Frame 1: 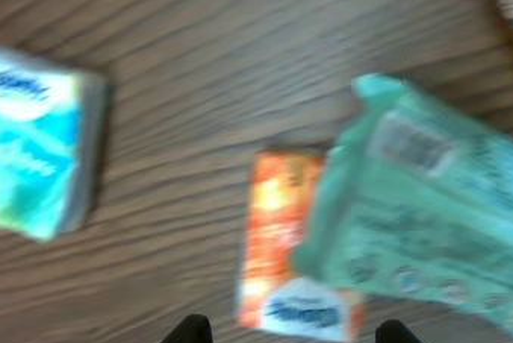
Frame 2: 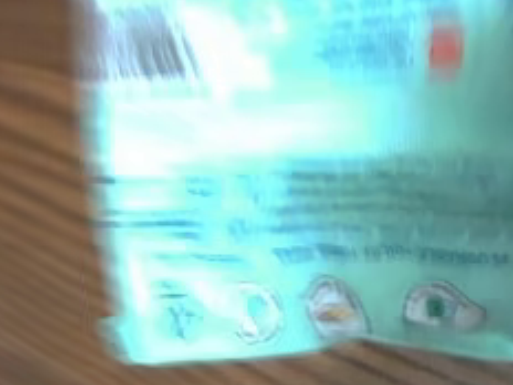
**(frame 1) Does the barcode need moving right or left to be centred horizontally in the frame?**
Left

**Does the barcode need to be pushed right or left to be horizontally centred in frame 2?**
Right

